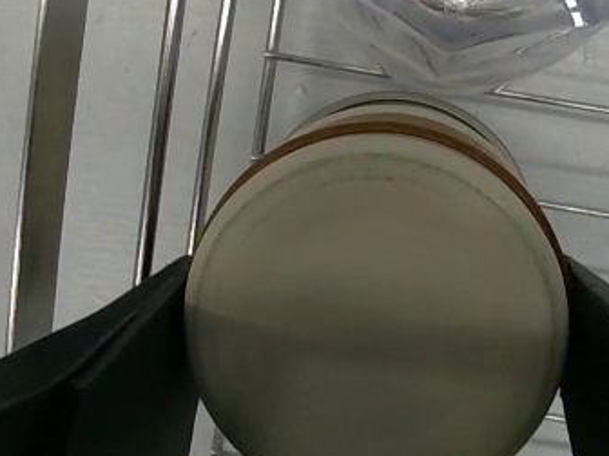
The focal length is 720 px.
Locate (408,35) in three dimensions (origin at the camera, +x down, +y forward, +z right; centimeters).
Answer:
(-3.1, 11.1, 1.7)

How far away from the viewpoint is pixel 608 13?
101 millimetres

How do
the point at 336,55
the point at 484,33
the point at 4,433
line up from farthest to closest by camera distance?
the point at 336,55
the point at 484,33
the point at 4,433

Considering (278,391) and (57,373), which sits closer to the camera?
(57,373)

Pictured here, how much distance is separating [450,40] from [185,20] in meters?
0.136

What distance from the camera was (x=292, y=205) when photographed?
0.112m

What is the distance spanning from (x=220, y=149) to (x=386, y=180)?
128mm

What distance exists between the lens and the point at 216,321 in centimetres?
11.9

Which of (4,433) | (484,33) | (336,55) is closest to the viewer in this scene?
(4,433)

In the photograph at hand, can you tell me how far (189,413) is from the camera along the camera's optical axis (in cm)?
13.3

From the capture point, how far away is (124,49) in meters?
0.228

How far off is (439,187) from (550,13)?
3.1 centimetres

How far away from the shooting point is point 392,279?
0.112m

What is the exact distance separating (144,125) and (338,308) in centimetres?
13.8

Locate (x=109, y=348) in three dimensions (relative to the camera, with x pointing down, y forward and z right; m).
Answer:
(0.016, 0.100, -0.026)

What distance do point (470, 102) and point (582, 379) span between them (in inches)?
4.51

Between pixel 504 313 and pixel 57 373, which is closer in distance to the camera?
pixel 57 373

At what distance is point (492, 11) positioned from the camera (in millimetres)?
104

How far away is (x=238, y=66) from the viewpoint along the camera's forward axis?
0.733 feet

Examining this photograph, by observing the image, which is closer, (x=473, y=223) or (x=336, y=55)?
(x=473, y=223)

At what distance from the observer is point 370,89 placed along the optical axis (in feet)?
0.715

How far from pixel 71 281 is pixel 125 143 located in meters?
0.050

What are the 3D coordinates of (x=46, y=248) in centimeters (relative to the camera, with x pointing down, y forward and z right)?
(0.3, 12.8, -4.4)
